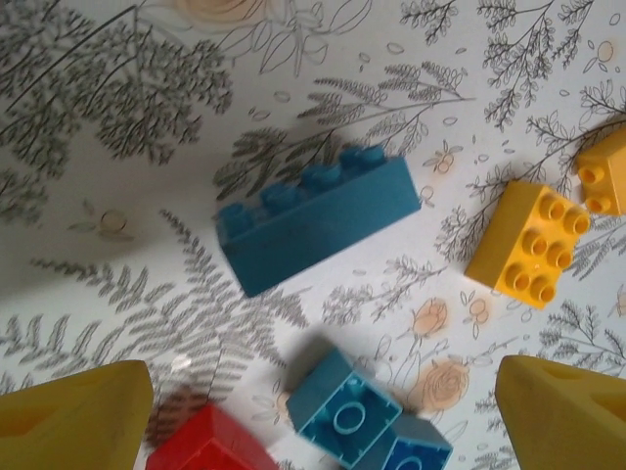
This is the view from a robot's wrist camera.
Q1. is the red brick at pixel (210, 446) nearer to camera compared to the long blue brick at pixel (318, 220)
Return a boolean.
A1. false

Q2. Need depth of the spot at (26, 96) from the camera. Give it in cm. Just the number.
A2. 11.3

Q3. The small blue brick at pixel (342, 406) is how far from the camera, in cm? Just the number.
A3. 14.5

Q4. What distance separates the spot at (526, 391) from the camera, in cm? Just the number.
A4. 8.1

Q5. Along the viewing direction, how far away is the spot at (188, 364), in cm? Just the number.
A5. 14.6

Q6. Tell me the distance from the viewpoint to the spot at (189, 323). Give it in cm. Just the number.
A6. 14.3

